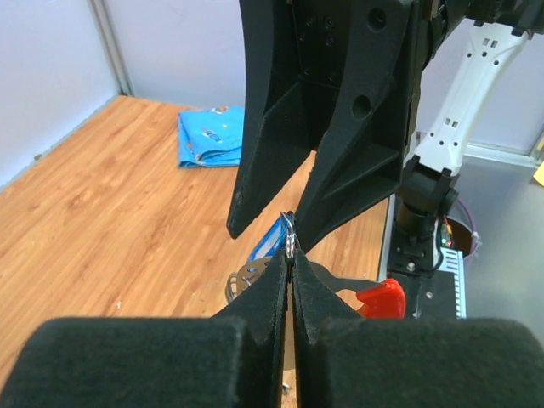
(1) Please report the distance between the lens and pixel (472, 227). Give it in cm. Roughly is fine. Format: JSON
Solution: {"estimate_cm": 62}
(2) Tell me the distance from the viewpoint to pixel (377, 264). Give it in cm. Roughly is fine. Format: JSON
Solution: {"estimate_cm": 58}
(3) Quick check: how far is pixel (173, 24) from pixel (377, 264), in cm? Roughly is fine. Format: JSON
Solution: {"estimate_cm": 69}
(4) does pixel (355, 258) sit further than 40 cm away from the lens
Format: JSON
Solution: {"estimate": true}
